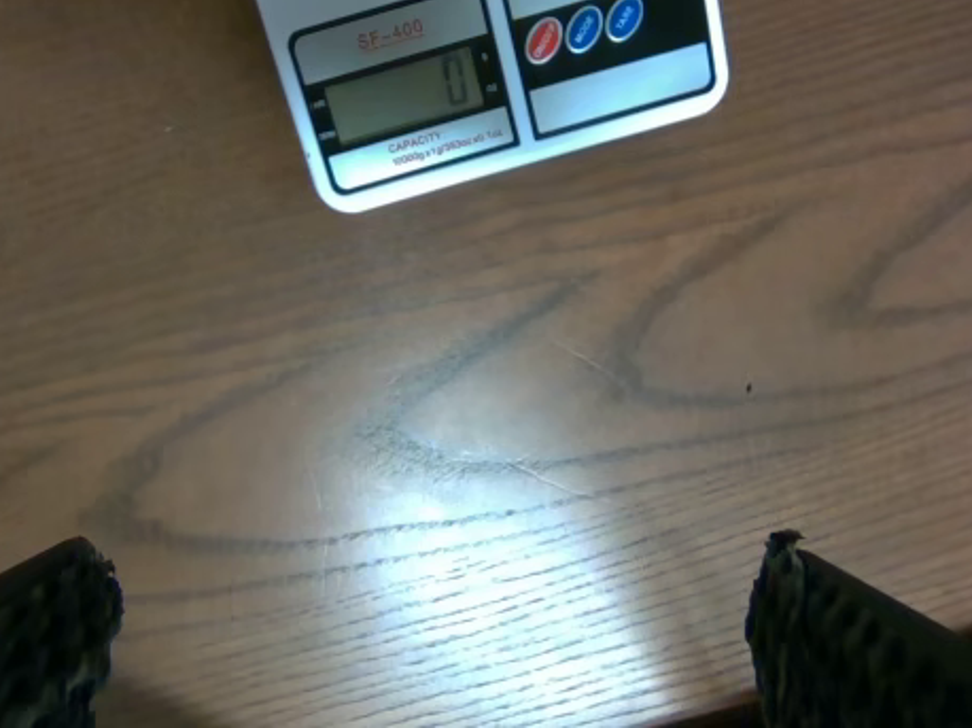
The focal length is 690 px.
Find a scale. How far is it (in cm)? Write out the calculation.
Location: (470, 68)
Edges: (285, 88), (724, 88)
Apparent size = 724 - 285 = 439 px
Real size ~ 15.3 cm
Distance = focal length * real size / apparent size = 690 * 15.3 / 439 = 24.0 cm
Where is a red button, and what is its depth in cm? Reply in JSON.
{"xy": [546, 37], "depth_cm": 23.4}
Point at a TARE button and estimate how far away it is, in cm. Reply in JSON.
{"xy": [627, 13], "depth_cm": 23.4}
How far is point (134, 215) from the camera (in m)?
0.255
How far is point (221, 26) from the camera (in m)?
0.247
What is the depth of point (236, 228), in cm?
25.8
